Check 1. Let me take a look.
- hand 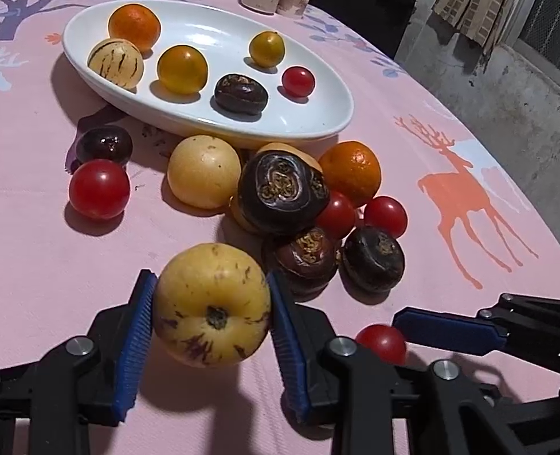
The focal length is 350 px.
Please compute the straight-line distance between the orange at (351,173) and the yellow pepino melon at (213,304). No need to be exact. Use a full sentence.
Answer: The distance from the orange at (351,173) to the yellow pepino melon at (213,304) is 6 inches.
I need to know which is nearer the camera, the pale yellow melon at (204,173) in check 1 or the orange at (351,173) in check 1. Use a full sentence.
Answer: Comparing the pale yellow melon at (204,173) in check 1 with the orange at (351,173) in check 1, the nearer to the camera is the pale yellow melon.
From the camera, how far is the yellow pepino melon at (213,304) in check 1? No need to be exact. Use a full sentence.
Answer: The yellow pepino melon at (213,304) in check 1 is at a depth of 4 inches.
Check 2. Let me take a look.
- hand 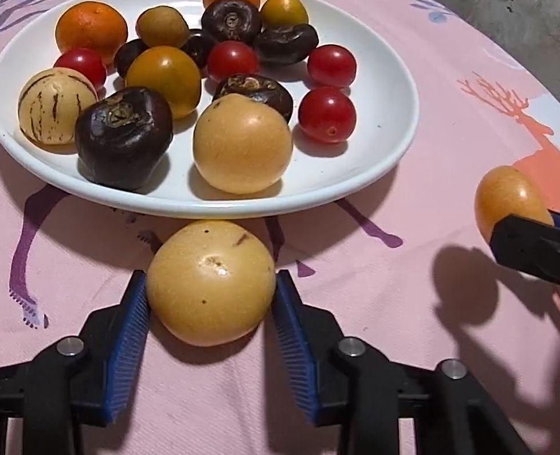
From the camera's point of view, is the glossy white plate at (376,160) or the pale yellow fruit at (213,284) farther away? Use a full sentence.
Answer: In this photo, of the pale yellow fruit at (213,284) and the glossy white plate at (376,160), the more distant one is the glossy white plate.
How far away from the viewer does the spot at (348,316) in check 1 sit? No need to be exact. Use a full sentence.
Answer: From the lens, the spot at (348,316) in check 1 is about 7 inches away.
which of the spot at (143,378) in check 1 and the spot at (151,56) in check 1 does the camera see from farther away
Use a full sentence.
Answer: Of the pair the spot at (143,378) in check 1 and the spot at (151,56) in check 1, the one farther out is the spot at (151,56) in check 1.
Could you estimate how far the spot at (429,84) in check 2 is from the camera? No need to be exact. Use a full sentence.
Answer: In camera coordinates, the spot at (429,84) in check 2 has a depth of 11 inches.
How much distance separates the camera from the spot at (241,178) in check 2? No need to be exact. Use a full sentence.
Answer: The spot at (241,178) in check 2 has a depth from the camera of 5 inches.
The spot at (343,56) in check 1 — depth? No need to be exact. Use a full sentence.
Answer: Looking through the camera, the spot at (343,56) in check 1 is about 20 inches away.
